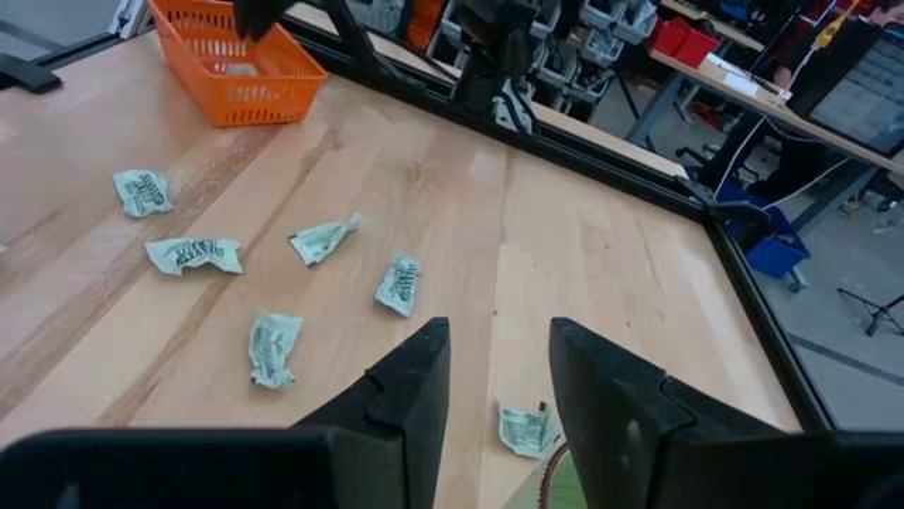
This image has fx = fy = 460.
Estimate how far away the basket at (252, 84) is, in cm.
43.2
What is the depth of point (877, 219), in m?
4.148
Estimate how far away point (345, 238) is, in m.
0.371
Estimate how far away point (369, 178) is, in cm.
44.0
